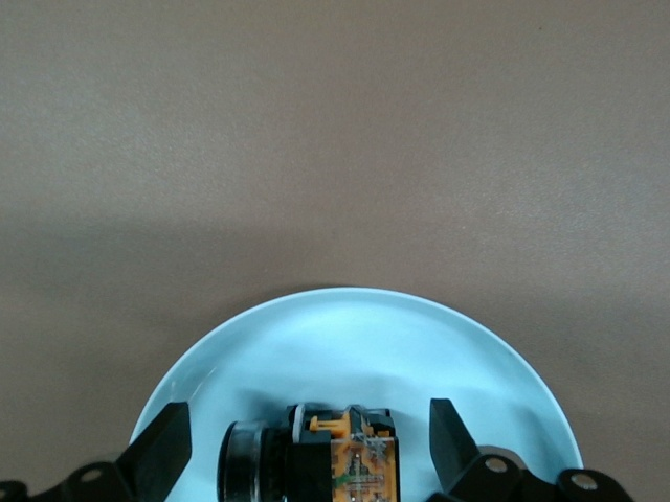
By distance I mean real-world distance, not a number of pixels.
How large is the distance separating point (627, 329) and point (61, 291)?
0.243 m

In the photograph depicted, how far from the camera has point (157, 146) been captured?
0.171 meters

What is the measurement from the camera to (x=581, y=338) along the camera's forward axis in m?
0.170

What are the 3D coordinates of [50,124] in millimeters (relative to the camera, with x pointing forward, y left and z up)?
(171, 123, 56)

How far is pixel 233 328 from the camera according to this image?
0.523 feet

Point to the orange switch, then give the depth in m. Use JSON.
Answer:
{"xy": [332, 460], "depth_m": 0.149}

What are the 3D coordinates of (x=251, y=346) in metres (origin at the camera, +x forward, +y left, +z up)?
(0.170, 0.036, -0.038)

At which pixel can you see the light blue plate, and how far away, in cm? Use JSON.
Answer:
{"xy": [365, 335], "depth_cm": 17.0}

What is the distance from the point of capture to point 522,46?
0.164m

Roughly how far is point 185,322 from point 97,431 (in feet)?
0.209

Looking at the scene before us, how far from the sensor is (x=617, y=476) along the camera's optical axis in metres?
0.173

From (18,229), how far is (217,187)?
0.293 ft

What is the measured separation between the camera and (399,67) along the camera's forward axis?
0.545ft

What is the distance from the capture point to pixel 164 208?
17.2cm

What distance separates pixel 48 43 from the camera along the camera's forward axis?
170 millimetres

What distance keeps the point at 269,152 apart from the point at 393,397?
11.6cm
